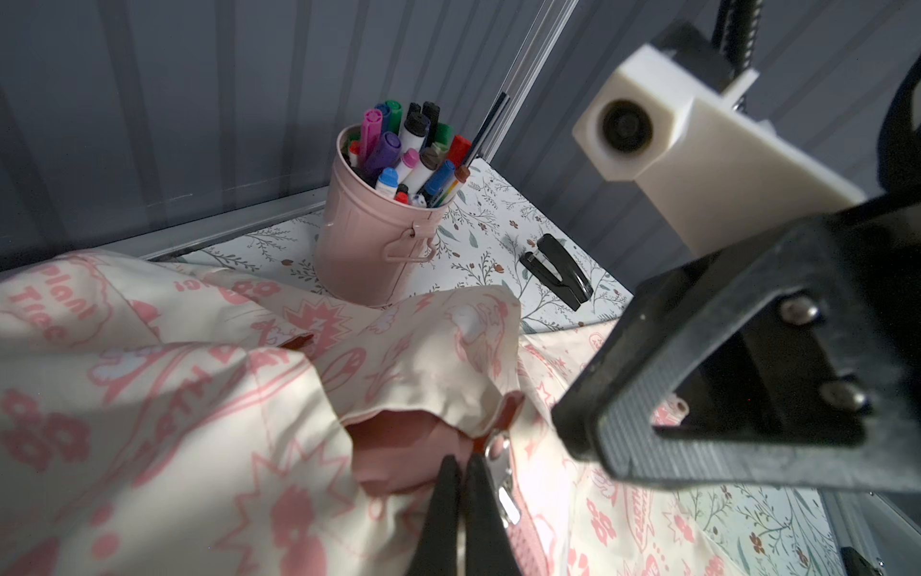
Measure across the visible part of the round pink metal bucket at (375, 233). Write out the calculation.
True size ≈ 8.7 cm
Edges: (325, 208), (435, 229)
Apparent size = √((435 - 325)² + (229 - 208)²) = 112 px
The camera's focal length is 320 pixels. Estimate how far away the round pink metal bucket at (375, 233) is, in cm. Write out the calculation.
Distance from the camera = focal length · true size / apparent size = 320 · 8.7 / 112 = 24.9 cm
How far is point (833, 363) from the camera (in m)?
0.076
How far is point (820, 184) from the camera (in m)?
0.087
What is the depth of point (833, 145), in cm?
41.6
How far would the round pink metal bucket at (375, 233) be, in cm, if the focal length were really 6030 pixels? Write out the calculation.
Distance from the camera = focal length · true size / apparent size = 6030 · 8.7 / 112 = 468.4 cm
